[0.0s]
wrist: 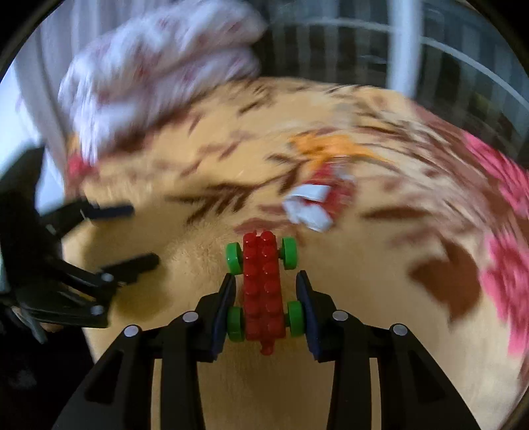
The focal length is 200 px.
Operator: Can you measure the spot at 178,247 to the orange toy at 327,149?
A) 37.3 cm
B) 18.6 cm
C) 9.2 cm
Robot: B) 18.6 cm
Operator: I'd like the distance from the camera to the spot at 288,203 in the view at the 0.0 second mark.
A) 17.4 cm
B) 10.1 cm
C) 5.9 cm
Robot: A) 17.4 cm
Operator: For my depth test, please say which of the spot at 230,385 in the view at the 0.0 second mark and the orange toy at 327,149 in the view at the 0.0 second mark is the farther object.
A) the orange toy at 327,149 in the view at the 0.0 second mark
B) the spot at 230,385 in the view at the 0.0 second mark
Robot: A) the orange toy at 327,149 in the view at the 0.0 second mark
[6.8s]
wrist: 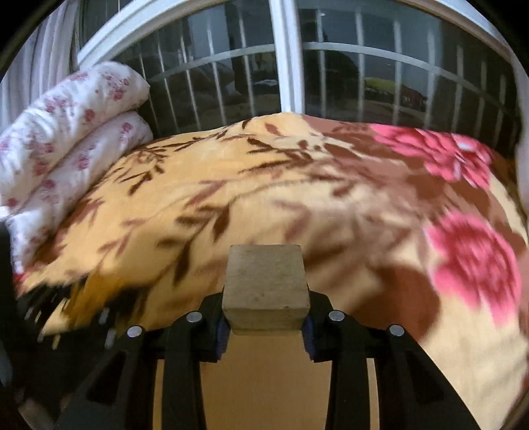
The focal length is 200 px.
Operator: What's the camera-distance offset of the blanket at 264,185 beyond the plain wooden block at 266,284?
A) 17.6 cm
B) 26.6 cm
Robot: A) 17.6 cm
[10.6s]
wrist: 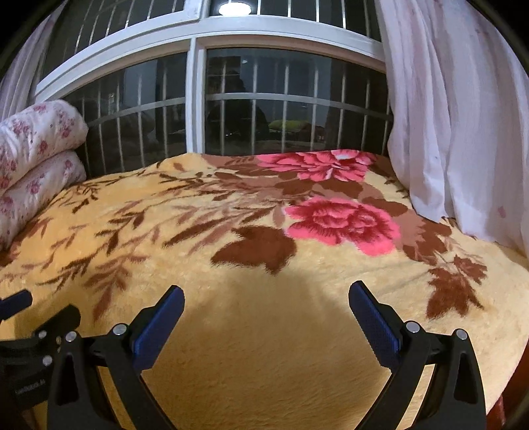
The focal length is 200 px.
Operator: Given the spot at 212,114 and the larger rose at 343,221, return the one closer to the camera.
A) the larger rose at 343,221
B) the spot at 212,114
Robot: A) the larger rose at 343,221
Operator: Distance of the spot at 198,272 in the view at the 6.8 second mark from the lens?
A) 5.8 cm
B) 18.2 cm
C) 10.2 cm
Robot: B) 18.2 cm
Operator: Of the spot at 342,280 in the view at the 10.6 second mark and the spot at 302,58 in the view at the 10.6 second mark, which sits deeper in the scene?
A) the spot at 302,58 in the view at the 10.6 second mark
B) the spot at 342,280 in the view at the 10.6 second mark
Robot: A) the spot at 302,58 in the view at the 10.6 second mark
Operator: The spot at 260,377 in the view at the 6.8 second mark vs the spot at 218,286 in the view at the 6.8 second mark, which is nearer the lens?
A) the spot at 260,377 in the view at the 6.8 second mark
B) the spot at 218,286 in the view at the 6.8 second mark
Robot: A) the spot at 260,377 in the view at the 6.8 second mark
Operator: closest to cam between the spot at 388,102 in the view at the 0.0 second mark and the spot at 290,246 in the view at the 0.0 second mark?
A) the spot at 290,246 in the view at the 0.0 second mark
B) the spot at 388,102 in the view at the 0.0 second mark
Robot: A) the spot at 290,246 in the view at the 0.0 second mark
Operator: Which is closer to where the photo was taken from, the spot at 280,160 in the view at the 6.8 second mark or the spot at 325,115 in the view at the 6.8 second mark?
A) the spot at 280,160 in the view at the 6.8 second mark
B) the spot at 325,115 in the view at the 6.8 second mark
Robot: A) the spot at 280,160 in the view at the 6.8 second mark
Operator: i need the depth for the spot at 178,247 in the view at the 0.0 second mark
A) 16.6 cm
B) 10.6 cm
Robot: A) 16.6 cm
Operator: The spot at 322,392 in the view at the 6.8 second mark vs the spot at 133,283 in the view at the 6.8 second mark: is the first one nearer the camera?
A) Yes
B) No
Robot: A) Yes
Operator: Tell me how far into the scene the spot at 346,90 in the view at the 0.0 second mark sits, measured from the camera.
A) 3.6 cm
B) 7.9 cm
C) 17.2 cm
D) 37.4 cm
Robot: D) 37.4 cm
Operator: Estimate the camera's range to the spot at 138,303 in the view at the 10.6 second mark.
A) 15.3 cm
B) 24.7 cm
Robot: A) 15.3 cm
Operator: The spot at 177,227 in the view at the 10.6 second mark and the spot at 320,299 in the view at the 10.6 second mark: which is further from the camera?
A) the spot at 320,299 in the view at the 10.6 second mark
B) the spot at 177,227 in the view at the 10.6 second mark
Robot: B) the spot at 177,227 in the view at the 10.6 second mark
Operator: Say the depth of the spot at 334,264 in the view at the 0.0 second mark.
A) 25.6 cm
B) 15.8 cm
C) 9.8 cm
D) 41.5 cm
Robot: B) 15.8 cm
